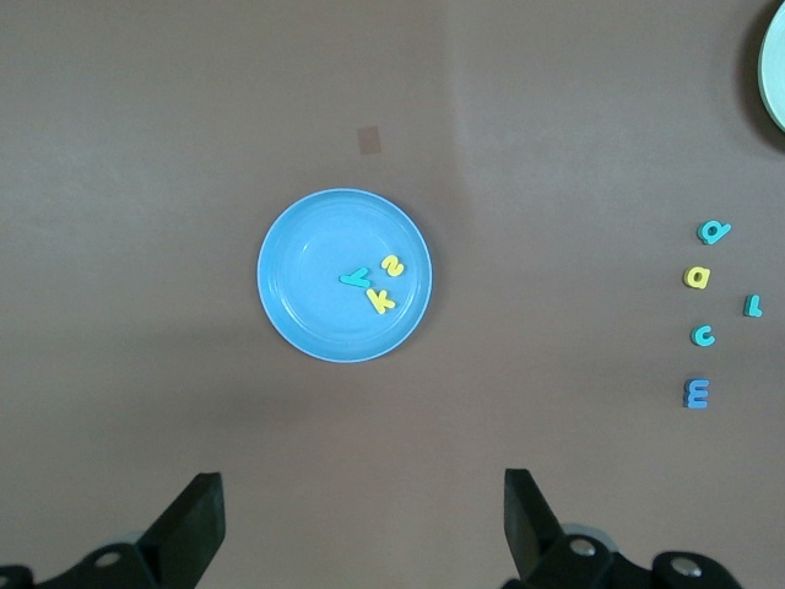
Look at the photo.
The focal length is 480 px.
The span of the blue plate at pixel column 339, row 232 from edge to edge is 7.8 inches.
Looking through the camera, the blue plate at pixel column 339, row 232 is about 21.7 inches away.
